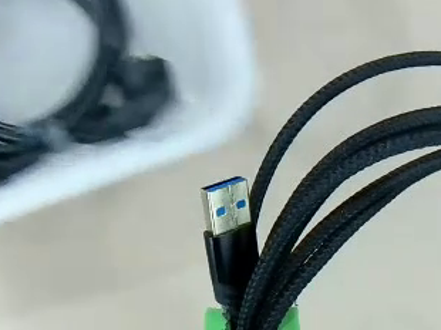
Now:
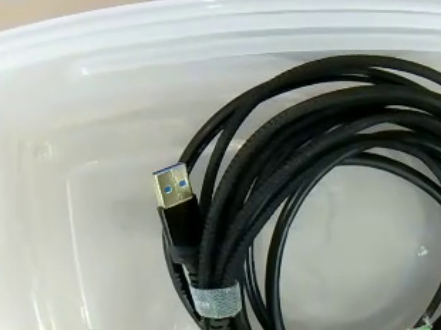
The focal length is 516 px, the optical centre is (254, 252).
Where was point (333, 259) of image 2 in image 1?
[14, 57]
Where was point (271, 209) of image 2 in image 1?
moved
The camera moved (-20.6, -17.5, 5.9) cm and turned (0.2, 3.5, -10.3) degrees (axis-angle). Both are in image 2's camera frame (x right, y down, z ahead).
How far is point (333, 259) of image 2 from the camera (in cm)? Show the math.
Same point in image 1: (14, 57)
Lens distortion: too large to triangulate
Estimated depth ≈ 25.9 cm
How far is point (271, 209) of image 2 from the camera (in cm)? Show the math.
Same point in image 1: it moved, so can't triangulate
Estimated depth ≈ 18.5 cm
